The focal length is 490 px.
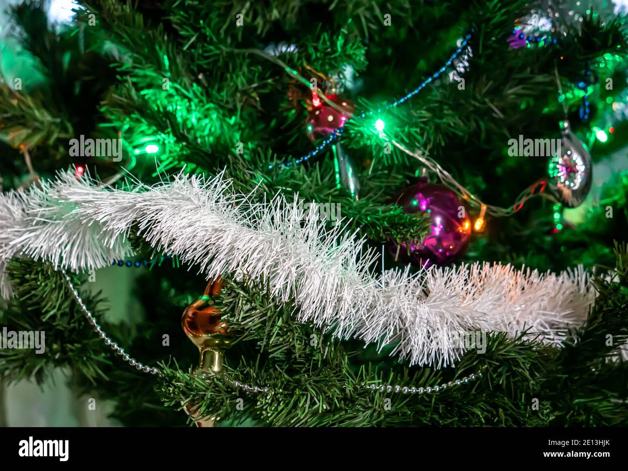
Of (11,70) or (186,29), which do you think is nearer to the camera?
(186,29)

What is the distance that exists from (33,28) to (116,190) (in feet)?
1.47

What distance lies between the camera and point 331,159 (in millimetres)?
643

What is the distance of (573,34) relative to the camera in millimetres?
622

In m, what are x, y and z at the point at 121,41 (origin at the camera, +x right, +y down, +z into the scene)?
(-0.22, -0.22, 0.57)

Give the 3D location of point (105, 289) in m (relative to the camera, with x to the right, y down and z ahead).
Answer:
(-0.31, 0.08, 0.74)

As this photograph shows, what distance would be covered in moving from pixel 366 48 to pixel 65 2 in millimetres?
388

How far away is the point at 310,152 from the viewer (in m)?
0.63

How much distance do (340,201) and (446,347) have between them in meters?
0.18

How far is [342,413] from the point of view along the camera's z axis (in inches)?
17.6

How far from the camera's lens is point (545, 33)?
662 millimetres

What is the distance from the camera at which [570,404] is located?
52cm

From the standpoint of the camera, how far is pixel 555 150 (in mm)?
679

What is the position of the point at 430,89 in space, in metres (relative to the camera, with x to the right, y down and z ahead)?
(0.16, -0.20, 0.68)

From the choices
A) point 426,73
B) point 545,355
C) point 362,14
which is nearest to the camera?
point 545,355

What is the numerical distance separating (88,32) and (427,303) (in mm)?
597

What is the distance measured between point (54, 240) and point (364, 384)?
0.34m

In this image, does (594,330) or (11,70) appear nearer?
(594,330)

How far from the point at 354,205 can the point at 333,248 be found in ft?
0.27

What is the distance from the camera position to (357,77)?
72 cm

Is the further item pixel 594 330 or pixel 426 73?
pixel 426 73

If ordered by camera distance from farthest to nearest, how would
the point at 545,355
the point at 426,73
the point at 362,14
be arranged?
the point at 426,73, the point at 362,14, the point at 545,355

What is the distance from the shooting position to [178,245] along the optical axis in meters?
0.43
